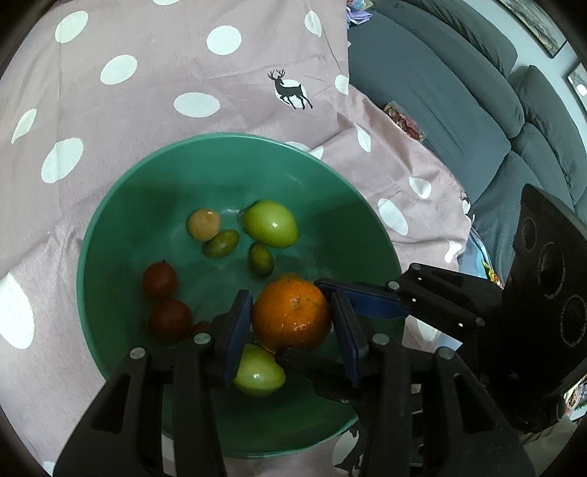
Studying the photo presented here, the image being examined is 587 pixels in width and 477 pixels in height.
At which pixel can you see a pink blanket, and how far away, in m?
[146, 91], 0.225 m

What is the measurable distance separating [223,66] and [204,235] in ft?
1.13

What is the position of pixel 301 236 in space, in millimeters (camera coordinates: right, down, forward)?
(7, -4, 215)

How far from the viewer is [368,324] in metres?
0.09

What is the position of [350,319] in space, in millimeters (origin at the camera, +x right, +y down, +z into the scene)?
(24, 34, 91)

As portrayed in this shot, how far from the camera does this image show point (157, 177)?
0.13m

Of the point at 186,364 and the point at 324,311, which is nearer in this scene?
the point at 186,364

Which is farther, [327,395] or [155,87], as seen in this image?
[155,87]

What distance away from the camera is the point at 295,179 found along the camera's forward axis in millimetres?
188

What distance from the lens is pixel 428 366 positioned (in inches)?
2.53

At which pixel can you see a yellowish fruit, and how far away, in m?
(204, 225), 0.172 m

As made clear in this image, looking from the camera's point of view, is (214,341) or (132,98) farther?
(132,98)

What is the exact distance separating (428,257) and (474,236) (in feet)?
1.43

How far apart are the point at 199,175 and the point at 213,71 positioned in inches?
11.63

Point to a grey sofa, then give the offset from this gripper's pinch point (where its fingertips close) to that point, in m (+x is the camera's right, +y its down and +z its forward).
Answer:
(458, 95), offset (0.490, -0.466, 0.300)

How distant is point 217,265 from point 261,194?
0.07 metres

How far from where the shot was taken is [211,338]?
0.08m

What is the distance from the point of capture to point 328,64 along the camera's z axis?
395 millimetres

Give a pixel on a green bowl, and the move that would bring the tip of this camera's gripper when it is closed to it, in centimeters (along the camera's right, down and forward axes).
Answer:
(109, 228), offset (-10.7, -4.2, -3.3)

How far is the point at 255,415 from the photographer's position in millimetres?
111

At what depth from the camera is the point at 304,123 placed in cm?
35.1
